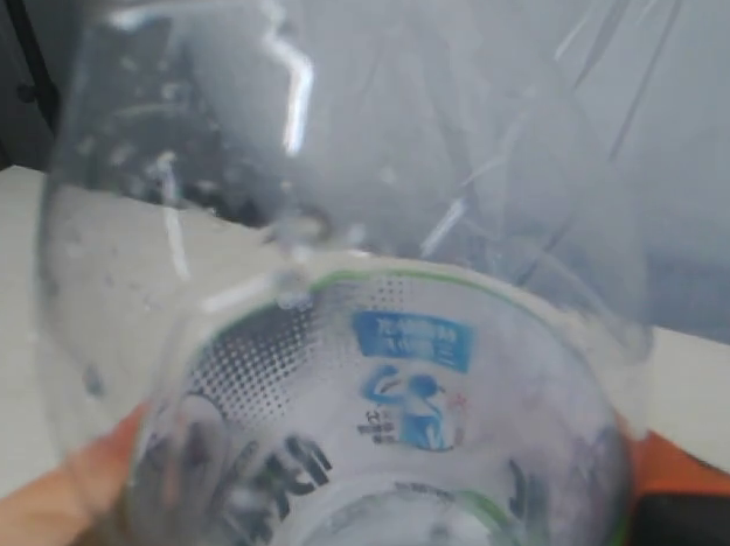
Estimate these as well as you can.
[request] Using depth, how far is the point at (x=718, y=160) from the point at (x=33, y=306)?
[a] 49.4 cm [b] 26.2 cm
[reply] a
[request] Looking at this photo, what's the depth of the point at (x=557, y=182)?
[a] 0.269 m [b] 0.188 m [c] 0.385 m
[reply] c
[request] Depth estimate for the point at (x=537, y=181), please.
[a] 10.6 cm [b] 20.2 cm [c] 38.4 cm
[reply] c
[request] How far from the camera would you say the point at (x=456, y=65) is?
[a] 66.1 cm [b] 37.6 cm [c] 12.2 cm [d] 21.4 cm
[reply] b
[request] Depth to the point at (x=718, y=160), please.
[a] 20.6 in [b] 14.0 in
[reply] b
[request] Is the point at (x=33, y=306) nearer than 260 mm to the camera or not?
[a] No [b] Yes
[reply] a
